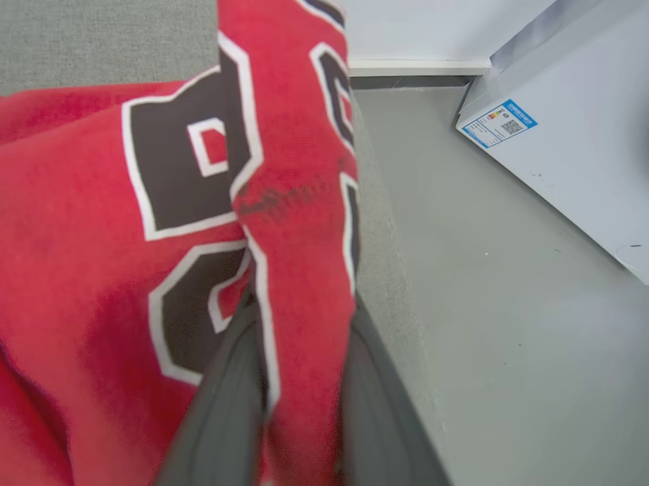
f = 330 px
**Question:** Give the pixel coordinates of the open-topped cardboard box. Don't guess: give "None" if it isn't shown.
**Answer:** None

**Question:** How far away from the viewer does point column 543, row 177 sit?
**Answer:** 74.2 centimeters

**Question:** Locate a small blue-edged label with one point. Don't guess: give "None" if it isn't shown.
**Answer:** column 500, row 123

**Question:** depth from camera for the smooth grey floor at column 509, row 304
Don't guess: give "None" if it isn't shown.
**Answer:** 73.1 centimeters

